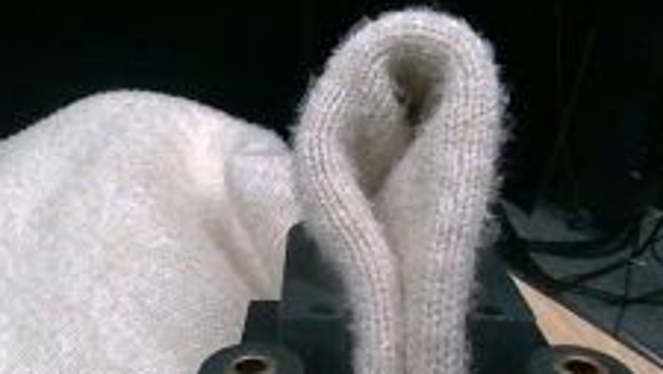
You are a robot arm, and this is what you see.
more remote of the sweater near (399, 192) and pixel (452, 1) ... Pixel (452, 1)
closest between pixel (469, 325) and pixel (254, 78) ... Pixel (469, 325)
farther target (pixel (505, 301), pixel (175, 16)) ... Pixel (175, 16)
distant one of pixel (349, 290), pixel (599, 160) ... Pixel (599, 160)
